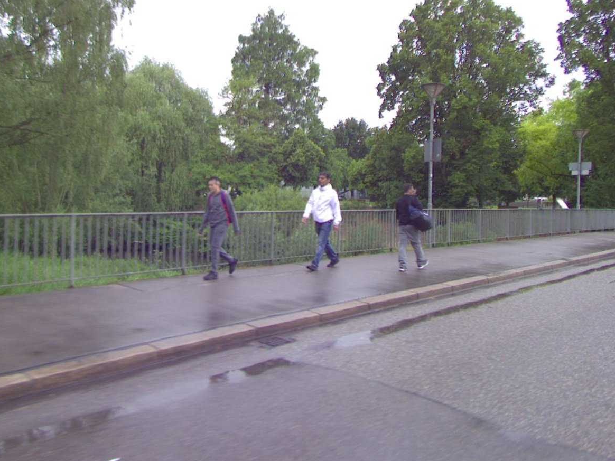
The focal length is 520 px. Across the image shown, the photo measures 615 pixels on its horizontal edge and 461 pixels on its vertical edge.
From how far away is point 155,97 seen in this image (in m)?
58.6

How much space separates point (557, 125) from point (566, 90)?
430 cm

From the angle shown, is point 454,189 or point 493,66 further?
point 454,189

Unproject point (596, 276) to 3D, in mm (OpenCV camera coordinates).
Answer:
(5419, 802, 10897)

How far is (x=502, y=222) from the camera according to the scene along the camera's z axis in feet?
57.9

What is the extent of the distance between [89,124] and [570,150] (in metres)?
51.3

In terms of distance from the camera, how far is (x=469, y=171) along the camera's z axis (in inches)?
1853

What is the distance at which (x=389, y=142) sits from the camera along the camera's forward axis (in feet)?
179

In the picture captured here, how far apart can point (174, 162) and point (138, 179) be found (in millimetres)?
5348

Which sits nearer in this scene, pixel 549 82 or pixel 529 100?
pixel 529 100

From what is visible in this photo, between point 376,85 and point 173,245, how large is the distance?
155ft

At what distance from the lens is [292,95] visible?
247 feet

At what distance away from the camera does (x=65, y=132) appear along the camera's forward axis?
1783 centimetres

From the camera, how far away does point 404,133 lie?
4891 cm

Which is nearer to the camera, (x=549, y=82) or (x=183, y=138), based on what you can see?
(x=549, y=82)

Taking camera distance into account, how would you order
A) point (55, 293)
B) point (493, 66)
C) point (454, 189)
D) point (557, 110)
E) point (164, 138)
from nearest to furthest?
point (55, 293)
point (493, 66)
point (454, 189)
point (164, 138)
point (557, 110)

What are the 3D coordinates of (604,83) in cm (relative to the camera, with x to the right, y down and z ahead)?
(2839, -1385, 5432)

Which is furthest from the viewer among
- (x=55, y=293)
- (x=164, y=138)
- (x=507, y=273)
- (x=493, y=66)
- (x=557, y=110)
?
(x=557, y=110)

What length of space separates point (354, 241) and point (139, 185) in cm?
4471

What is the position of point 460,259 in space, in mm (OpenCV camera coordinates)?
(3260, 579, 11975)

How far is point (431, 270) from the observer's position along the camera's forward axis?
33.5 ft

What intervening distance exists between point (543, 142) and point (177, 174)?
40416 mm

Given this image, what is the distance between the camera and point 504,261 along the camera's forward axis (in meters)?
12.0
